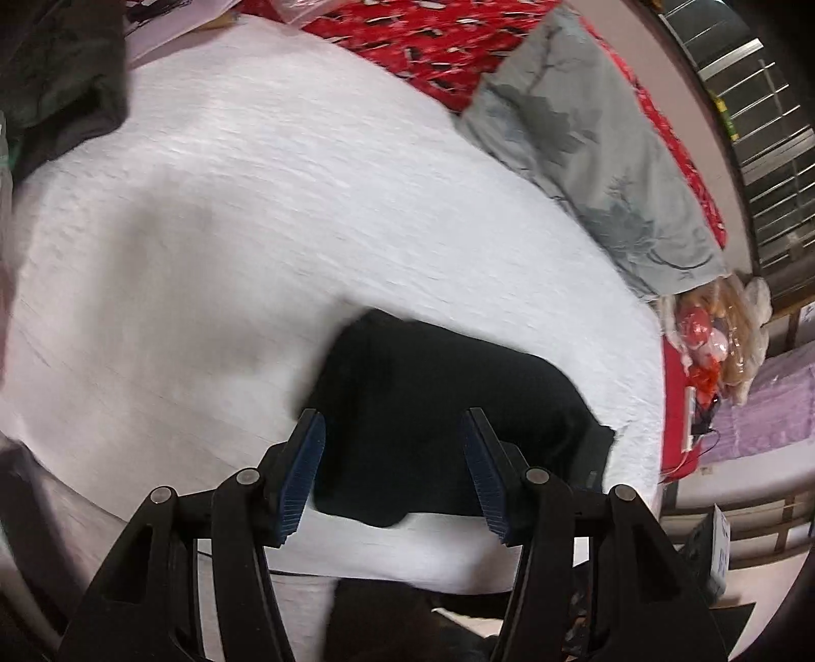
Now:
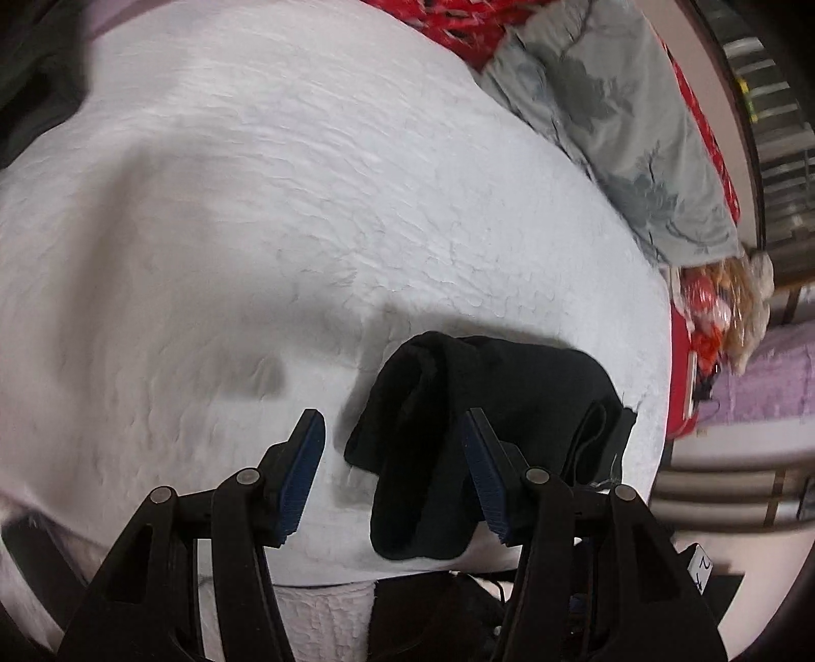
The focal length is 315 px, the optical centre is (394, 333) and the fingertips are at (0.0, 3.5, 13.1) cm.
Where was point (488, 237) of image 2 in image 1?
[444, 252]
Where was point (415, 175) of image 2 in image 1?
[377, 199]
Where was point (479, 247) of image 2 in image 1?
[435, 260]
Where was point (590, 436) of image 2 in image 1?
[555, 443]
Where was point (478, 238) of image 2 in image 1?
[434, 252]
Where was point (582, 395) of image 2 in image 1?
[544, 401]
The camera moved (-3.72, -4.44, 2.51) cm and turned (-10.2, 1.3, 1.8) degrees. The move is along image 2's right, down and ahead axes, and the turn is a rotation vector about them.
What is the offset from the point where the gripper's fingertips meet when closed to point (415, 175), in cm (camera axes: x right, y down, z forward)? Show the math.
In image 1: (377, 199)
Lens distortion: small
Corrected for the turn = (377, 199) rotated by (10.2, -1.3, -1.8) degrees = (362, 127)
Disparity in x = 362 − 415 = -53 px
Pixels from centre = 362 − 394 = -32 px
Depth = (focal length × move right − pixels from centre × move ahead) / disparity = (315 × (-3.72) − (-32) × 2.51) / (-53) = (-1171.8 − (-80.32)) / (-53) = -1091.48 / (-53) = 20.6 cm
Right of the camera ≈ 1.5 cm
Down from the camera ≈ -11.4 cm
Offset = (right, down, depth) − fingertips = (1.5, -11.4, 20.6) − (0.0, 3.5, 13.1) = (1.5, -14.9, 7.5) cm
Is that point where the fingertips would close? no
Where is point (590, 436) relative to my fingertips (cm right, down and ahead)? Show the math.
In image 1: (555, 443)
Lens distortion: too large to triangulate
Estimated depth ≈ 24.3 cm
Right of the camera ≈ 18.4 cm
Down from the camera ≈ 9.6 cm
Offset = (right, down, depth) − fingertips = (18.4, 9.6, 24.3) − (0.0, 3.5, 13.1) = (18.4, 6.1, 11.2) cm
Is that point where the fingertips would close? no
